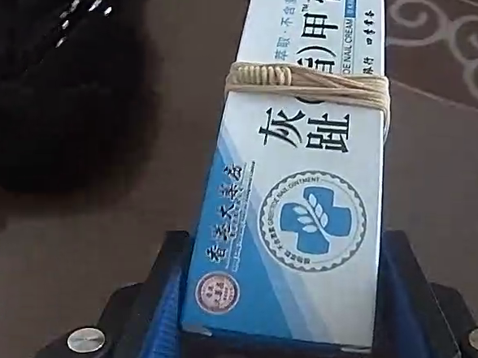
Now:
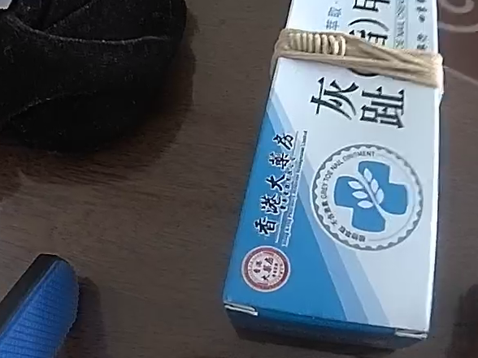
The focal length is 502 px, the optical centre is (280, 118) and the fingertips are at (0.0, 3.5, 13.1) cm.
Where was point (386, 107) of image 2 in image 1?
[331, 133]
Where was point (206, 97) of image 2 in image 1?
[169, 128]
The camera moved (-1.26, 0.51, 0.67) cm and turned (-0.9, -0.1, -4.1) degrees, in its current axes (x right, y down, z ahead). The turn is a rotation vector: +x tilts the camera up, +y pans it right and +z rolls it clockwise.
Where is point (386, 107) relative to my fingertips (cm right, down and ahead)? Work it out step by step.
Same point in image 1: (331, 133)
Lens distortion: small
Without the rotation = (331, 133) rotated by (0.9, 0.1, 4.1) degrees = (331, 129)
Disparity in x = 331 - 386 = -55 px
Pixels from centre = 331 - 280 = 51 px
Depth = (focal length × move right - pixels from centre × move ahead) / disparity = (502 × (-1.26) - 51 × 0.67) / (-55) = (-632.52 - 34.17) / (-55) = -666.69 / (-55) = 12.1 cm
Right of the camera = (x - centre x) × depth / focal length = (386 - 280) × 12.1 / 502 = 2.6 cm
Down from the camera = (y - centre y) × depth / focal length = (107 - 118) × 12.1 / 502 = -0.3 cm
Offset = (right, down, depth) - fingertips = (2.6, -0.3, 12.1) - (0.0, 3.5, 13.1) = (2.6, -3.8, -1.0) cm
Between the fingers? no
